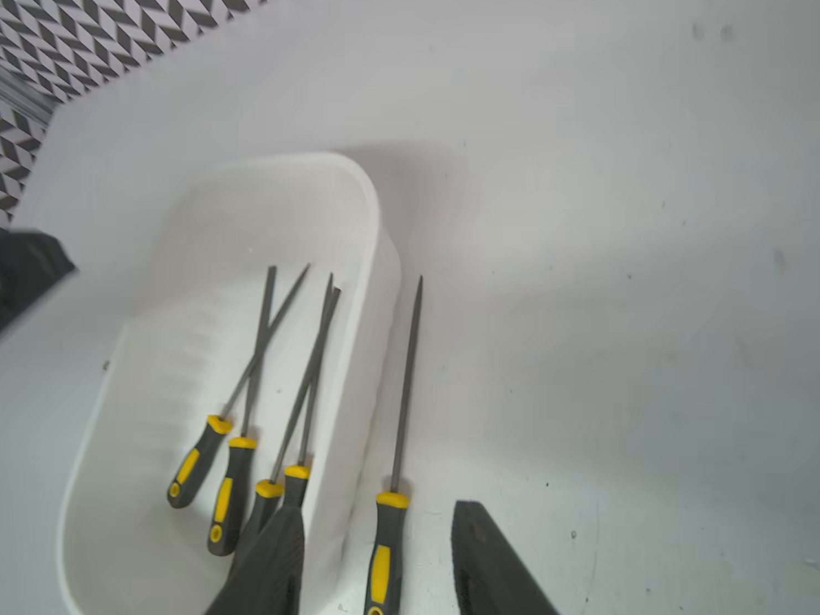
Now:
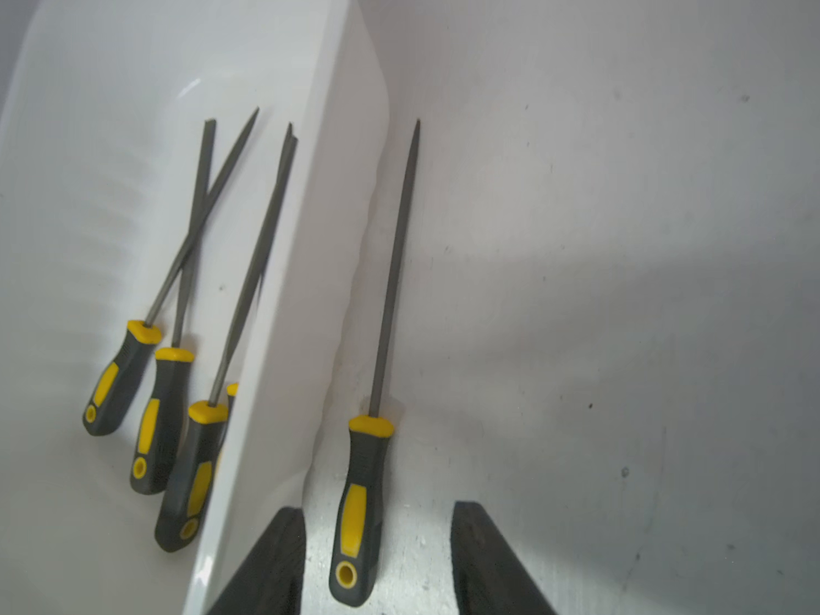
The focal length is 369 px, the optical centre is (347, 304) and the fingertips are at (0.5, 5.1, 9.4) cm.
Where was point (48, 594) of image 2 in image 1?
out of view
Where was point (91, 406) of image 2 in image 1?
[174, 484]
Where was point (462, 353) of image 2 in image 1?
[456, 444]
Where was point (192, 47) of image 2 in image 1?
[263, 221]
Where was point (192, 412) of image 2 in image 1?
[258, 488]
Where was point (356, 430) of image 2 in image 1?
[382, 503]
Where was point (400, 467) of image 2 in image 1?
[414, 533]
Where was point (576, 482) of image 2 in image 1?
[540, 542]
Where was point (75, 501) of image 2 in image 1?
[160, 561]
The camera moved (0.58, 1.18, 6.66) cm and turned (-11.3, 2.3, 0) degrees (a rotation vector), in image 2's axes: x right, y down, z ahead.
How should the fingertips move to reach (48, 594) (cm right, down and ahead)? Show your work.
In image 1: out of view, so can't triangulate
Estimated depth ≈ 13.0 cm
Right of the camera ≈ -10.7 cm
Down from the camera ≈ 9.6 cm
Offset = (right, down, depth) − fingertips = (-10.7, 9.6, 13.0) − (0.5, 5.1, 9.4) = (-11.2, 4.5, 3.6) cm
Between the fingers? no
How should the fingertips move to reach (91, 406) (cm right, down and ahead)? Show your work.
In image 1: (174, 484)
Lens distortion: small
Without the rotation = (174, 484) rotated by (11.3, -2.3, 0) degrees = (169, 403)
Shift in x = 169 − 91 = 78 px
Pixels from centre = 169 − 347 = -178 px
Depth = (focal length × move right − pixels from centre × move ahead) ÷ shift = (369 × 0.58 − (-178) × 6.66) ÷ 78 = (214.02 − (-1185.48)) ÷ 78 = 1399.5 ÷ 78 = 17.9 cm
Right of the camera ≈ -12.6 cm
Down from the camera ≈ 4.6 cm
Offset = (right, down, depth) − fingertips = (-12.6, 4.6, 17.9) − (0.5, 5.1, 9.4) = (-13.1, -0.5, 8.5) cm
Between the fingers? no
